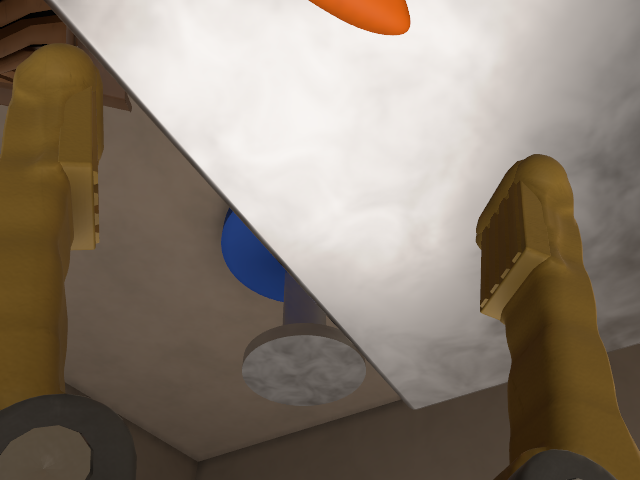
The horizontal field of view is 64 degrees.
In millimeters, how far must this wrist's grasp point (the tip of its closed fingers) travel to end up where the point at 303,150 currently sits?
202

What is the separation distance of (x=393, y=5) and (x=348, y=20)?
0.95 inches

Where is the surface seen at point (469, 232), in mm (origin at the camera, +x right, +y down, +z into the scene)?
(111, -6, 382)

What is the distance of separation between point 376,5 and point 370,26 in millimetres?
13

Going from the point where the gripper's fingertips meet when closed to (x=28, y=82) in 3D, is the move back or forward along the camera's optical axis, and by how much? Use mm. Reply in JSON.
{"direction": "back", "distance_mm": 31}

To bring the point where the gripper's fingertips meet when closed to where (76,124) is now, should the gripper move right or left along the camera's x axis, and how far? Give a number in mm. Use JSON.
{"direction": "left", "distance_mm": 44}

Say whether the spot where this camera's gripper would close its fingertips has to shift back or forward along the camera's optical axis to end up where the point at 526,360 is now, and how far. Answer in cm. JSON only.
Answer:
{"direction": "back", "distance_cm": 3.6}

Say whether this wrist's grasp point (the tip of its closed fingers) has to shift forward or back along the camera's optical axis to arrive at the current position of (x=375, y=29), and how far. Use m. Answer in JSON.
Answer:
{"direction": "forward", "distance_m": 0.134}

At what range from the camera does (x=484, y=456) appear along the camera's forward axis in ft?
5.490

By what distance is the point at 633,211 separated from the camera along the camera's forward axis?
14.63 inches

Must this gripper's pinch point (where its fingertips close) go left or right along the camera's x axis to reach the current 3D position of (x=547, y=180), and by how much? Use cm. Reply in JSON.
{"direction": "right", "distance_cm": 5.8}

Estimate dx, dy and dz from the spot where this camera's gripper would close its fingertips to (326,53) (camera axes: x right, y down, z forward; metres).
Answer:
(0.006, -0.082, 0.156)

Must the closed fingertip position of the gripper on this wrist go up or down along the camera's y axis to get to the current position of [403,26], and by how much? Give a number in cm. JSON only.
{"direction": "up", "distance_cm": 8.7}

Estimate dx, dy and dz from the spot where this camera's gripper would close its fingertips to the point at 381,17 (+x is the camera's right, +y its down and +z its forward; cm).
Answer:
(3.3, -8.8, 12.4)

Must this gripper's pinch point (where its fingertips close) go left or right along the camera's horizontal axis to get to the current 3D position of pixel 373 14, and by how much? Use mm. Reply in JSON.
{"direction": "right", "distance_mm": 29}

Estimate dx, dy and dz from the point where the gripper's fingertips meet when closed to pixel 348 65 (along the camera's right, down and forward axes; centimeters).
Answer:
(1.9, -7.7, 16.1)

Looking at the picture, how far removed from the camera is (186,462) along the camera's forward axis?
2224 millimetres

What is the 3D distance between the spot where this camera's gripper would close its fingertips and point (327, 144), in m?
0.200

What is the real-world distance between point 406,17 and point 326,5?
0.136ft

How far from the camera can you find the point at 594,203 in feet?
1.201
